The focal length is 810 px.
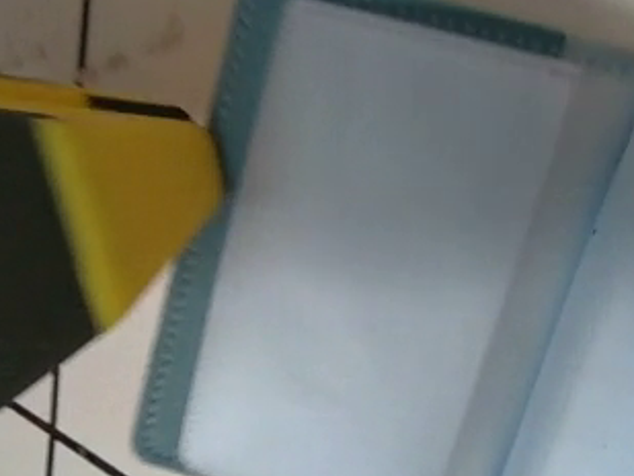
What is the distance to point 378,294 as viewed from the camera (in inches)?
6.22

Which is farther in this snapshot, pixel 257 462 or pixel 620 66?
pixel 257 462

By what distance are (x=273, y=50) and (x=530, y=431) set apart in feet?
0.290

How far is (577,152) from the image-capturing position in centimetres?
14.5

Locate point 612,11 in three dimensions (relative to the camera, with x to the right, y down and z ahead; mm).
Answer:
(52, -40, 145)

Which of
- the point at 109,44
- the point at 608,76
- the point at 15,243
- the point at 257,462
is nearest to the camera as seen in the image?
the point at 15,243

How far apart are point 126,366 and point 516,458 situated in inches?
4.79

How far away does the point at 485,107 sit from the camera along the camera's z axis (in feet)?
0.483

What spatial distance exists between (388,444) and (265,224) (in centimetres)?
5.0

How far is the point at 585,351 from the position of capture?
150 mm

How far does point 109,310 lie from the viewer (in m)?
0.127

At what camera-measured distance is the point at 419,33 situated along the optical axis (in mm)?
148

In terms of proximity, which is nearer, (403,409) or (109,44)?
(403,409)

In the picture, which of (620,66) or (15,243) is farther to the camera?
(620,66)

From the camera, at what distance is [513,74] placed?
0.145 meters

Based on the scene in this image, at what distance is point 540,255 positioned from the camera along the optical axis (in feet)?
0.493

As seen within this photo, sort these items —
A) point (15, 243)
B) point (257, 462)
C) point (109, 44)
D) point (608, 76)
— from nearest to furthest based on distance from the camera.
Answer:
point (15, 243), point (608, 76), point (257, 462), point (109, 44)

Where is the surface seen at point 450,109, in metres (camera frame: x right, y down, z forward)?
(0.024, -0.023, 0.149)

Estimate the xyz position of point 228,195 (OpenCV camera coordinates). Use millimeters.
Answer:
(-18, -8, 161)

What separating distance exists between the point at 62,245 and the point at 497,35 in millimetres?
84

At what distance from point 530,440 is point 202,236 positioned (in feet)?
0.248

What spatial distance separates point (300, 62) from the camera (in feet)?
0.507
